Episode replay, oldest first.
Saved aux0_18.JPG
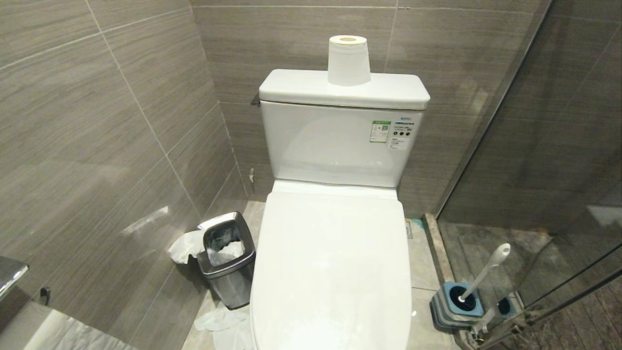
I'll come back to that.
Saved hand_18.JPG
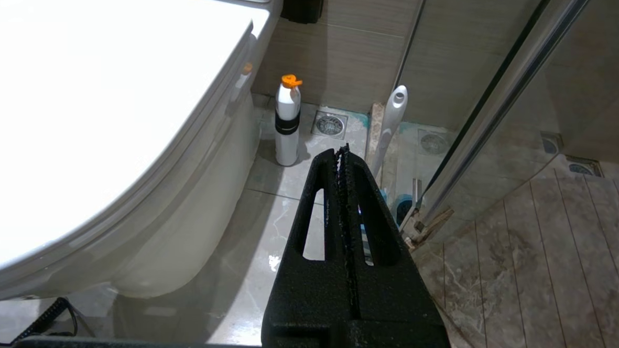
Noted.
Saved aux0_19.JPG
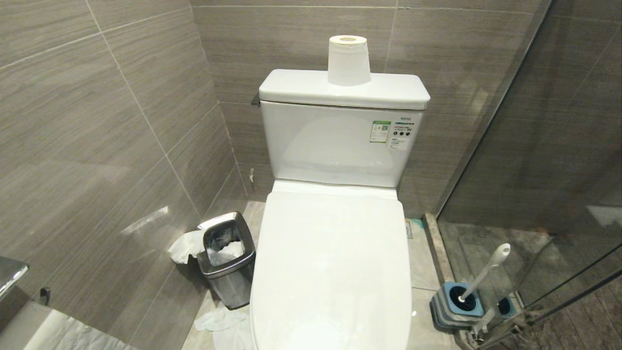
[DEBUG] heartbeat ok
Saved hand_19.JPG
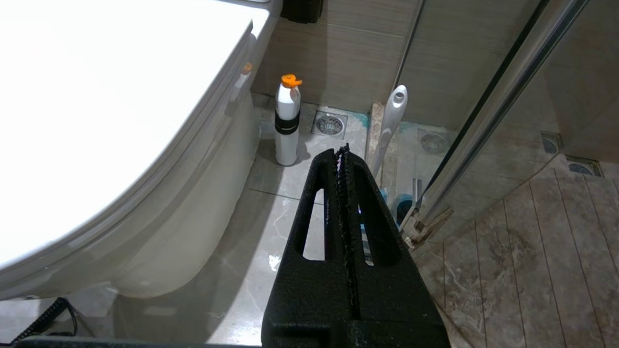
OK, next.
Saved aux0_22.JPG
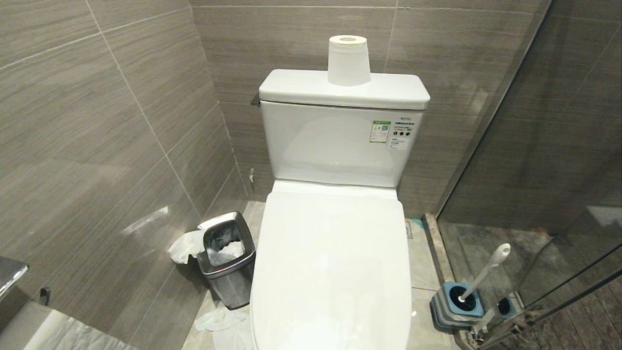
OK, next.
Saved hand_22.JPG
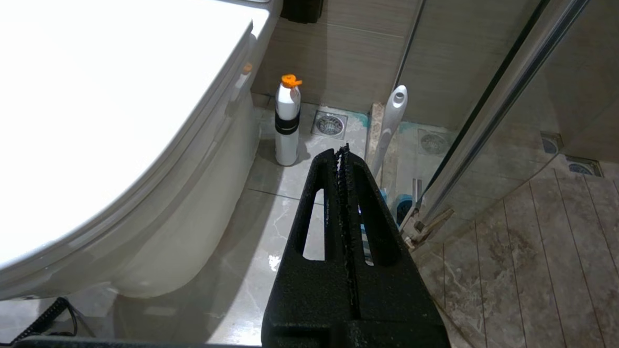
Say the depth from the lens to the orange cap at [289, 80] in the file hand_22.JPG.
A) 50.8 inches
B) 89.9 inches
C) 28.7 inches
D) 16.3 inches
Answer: C
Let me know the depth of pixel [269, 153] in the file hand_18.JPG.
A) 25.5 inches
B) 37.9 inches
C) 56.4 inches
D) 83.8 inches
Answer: B
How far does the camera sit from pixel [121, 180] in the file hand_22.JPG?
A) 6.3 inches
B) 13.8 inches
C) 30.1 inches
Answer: B
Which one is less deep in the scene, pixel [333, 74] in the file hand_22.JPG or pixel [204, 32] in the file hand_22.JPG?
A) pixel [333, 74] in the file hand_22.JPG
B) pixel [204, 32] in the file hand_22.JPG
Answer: B
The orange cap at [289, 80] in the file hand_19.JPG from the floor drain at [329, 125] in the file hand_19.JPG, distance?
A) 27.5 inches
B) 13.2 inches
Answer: B
